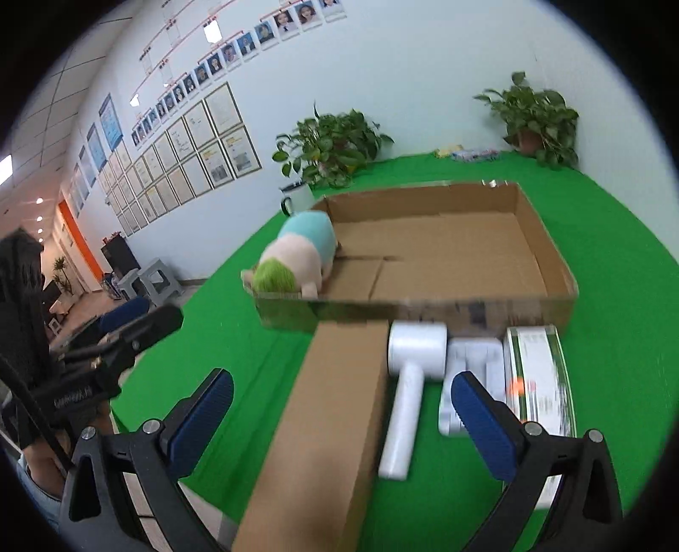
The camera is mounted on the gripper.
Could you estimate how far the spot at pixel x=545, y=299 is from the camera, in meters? 0.187 m
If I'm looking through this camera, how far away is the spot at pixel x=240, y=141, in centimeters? 127.9 cm
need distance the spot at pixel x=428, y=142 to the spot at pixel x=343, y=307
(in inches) 43.5 in
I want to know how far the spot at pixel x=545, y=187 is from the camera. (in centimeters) 51.4 cm
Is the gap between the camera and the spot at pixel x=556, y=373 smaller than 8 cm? no
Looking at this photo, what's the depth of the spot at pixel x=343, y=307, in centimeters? 28.3 cm
